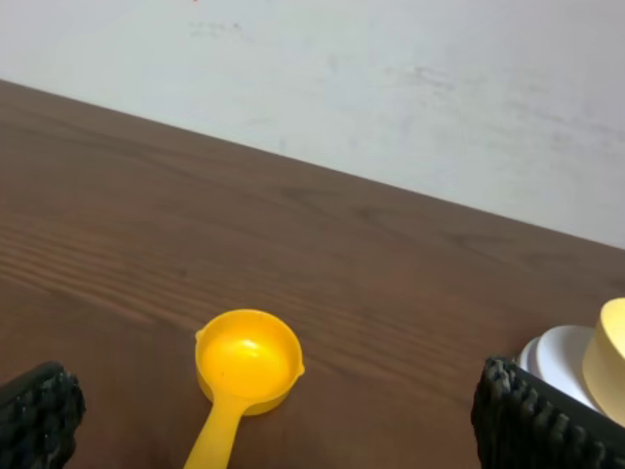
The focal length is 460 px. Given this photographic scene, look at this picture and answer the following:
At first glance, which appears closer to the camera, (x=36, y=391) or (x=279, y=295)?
(x=36, y=391)

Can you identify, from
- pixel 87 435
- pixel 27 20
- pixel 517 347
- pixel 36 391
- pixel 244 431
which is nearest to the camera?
pixel 36 391

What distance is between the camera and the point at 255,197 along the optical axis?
1.658 feet

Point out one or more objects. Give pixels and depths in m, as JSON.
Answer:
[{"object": "white wall", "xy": [393, 60], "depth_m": 0.547}]

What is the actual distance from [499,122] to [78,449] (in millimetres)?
549

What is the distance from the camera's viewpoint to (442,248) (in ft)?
1.701

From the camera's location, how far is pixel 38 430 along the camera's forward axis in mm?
77

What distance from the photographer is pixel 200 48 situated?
556 mm

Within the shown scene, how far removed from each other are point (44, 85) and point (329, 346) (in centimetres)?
53.5

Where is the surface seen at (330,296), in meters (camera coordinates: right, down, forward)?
(0.015, 0.053, 0.396)

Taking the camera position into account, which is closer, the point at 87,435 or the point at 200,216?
the point at 87,435

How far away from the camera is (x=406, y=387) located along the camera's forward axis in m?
0.332

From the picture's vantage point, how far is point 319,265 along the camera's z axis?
16.92 inches

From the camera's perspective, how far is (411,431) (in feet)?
0.990

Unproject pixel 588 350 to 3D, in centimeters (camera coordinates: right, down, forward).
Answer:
(18.8, 7.9, 32.6)

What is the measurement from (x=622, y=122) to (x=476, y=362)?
38.3 cm

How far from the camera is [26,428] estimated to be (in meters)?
0.073

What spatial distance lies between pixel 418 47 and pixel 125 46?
360 mm
